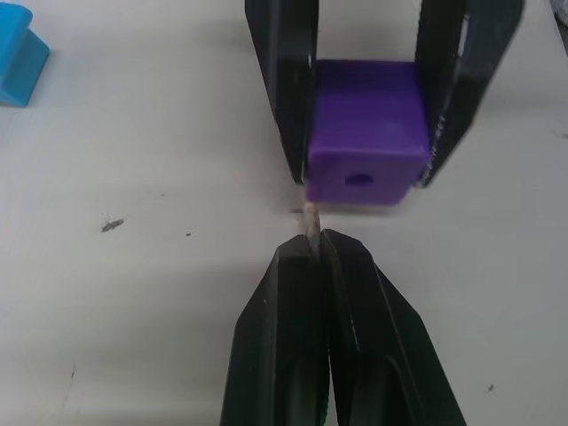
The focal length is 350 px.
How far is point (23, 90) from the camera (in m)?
0.13
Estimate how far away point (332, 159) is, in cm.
8.1
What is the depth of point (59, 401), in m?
0.10
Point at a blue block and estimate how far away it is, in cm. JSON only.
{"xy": [24, 53], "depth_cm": 12.9}
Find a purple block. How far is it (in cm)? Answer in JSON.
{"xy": [369, 145], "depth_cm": 7.8}
